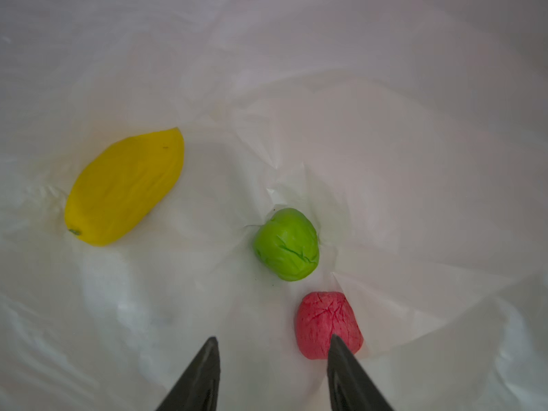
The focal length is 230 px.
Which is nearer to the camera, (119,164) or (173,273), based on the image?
(119,164)

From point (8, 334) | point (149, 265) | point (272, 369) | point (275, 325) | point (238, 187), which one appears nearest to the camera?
point (8, 334)

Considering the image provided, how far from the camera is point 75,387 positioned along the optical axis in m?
0.146

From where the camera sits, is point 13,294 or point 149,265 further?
point 149,265

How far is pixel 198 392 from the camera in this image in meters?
0.065

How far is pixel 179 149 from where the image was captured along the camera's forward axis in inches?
8.46

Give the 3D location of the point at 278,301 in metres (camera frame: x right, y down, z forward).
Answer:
(0.006, 0.106, 0.263)

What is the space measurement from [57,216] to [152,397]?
150mm

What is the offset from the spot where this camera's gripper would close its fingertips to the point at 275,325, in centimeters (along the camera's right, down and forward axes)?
(0.3, 6.8, 15.5)

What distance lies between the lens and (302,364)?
0.806 feet

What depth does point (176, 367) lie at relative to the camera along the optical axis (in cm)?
18.2

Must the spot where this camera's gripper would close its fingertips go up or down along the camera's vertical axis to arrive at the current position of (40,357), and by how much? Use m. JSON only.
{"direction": "down", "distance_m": 0.036}

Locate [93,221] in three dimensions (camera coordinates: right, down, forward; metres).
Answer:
(-0.129, 0.011, 0.164)

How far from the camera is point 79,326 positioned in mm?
160

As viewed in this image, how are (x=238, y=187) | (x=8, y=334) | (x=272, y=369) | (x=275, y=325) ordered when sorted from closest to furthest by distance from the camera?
(x=8, y=334) < (x=272, y=369) < (x=275, y=325) < (x=238, y=187)

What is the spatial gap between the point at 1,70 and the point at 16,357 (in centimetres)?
22.2

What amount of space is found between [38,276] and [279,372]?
217 millimetres

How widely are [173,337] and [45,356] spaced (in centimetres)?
7.9

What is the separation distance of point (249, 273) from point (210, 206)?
0.279ft

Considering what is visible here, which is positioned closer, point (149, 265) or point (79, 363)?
point (79, 363)

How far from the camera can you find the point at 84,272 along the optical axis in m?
0.175

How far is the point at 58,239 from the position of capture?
17.5 centimetres

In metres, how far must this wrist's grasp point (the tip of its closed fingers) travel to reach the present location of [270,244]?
0.144

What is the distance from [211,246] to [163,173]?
8.5cm

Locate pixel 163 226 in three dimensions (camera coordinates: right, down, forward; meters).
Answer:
(-0.108, 0.020, 0.224)

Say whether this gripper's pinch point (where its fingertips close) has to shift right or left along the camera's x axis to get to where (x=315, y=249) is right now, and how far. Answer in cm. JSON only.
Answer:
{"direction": "right", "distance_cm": 4.7}

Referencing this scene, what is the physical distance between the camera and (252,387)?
8.11 inches
